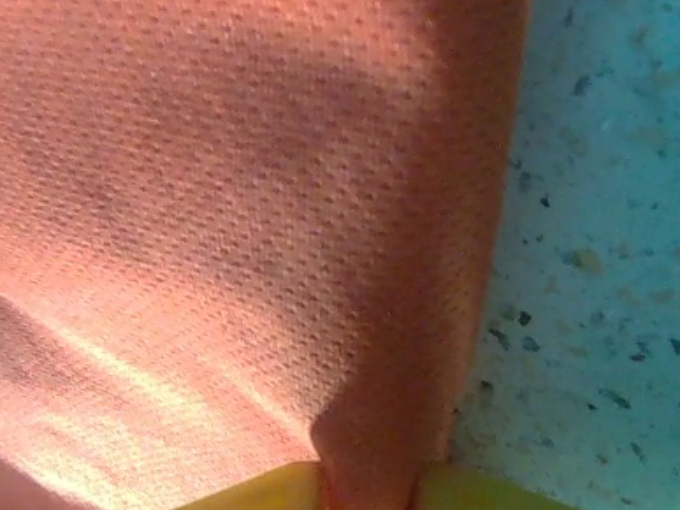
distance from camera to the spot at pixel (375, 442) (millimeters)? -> 90
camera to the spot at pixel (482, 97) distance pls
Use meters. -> 0.068
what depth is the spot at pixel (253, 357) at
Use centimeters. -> 9.6
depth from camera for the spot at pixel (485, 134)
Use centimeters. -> 7.0
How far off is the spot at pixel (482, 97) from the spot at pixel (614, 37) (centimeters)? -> 1.3
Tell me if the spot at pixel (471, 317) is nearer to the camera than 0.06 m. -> No
